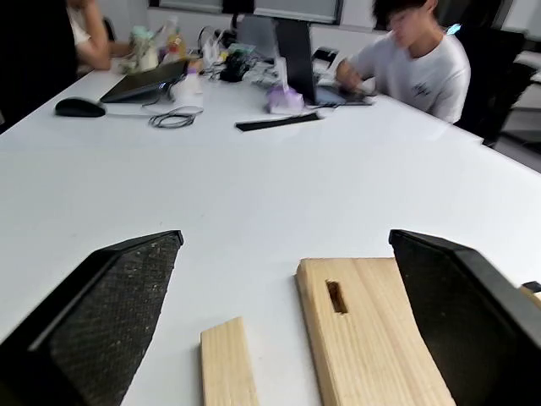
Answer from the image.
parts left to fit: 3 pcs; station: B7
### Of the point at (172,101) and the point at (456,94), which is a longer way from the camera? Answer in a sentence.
In terms of distance to the camera, between the point at (172,101) and the point at (456,94) the larger belongs to the point at (456,94).

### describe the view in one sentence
Two dark gripper jaws are open over a white table with pale wooden pieces in front, while people and desk clutter show at the far end.

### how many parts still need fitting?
3 pcs

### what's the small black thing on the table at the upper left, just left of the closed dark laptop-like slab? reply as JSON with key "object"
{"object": "computer mouse"}

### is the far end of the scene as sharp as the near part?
No, the far end looks softer and blurrier than the near part.

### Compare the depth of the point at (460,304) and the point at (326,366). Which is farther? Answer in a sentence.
In terms of distance to the camera, between the point at (460,304) and the point at (326,366) the larger belongs to the point at (326,366).

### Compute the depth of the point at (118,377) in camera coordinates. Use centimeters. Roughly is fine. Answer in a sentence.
The distance from the camera to the point at (118,377) is 6 centimetres.

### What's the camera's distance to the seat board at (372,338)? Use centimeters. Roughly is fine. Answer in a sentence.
Relative to the camera, the seat board at (372,338) sits at a depth of 21 centimetres.

